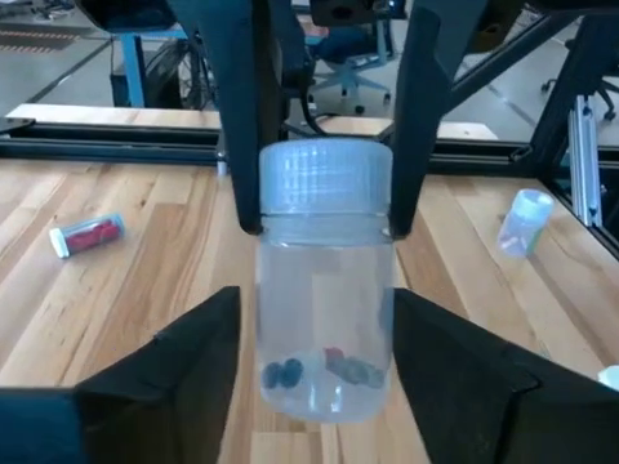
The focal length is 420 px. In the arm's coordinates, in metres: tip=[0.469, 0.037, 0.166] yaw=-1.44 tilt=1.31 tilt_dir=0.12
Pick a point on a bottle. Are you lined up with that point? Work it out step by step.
Bottle: at (326, 297)
Going straight down, the gripper lands at: (322, 308)
Error right in the picture ≈ -0.001 m
Error up in the picture ≈ -0.011 m, after correcting for the viewing angle (in raw pixels, the point is above the landing spot)
Picture right, in the arm's axes = (cos(yaw), sin(yaw)) = (cos(-1.44), sin(-1.44)) = (0.130, -0.991)
Picture up, in the arm's axes = (-sin(yaw), cos(yaw)) = (0.991, 0.130)
Move = error right × picture right + error up × picture up = -0.001 × (0.130, -0.991) + (-0.011) × (0.991, 0.130) = (-0.011, 0.000) m
New position = tip + move = (0.469, 0.037) + (-0.011, 0.000) = (0.458, 0.037) m
Length of the move = √((-0.011)² + 0.000²) = 0.011 m
Lined up (within 0.02 m)? 0.011 < 0.02, so yes
